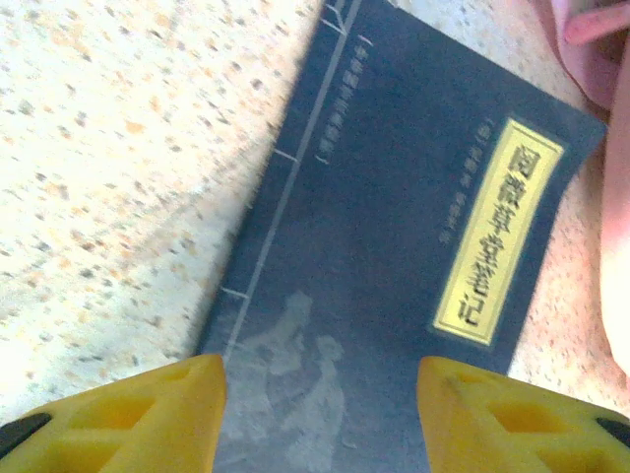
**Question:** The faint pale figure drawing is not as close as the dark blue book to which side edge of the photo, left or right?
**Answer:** right

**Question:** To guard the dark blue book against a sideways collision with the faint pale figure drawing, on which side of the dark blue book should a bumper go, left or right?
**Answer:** left

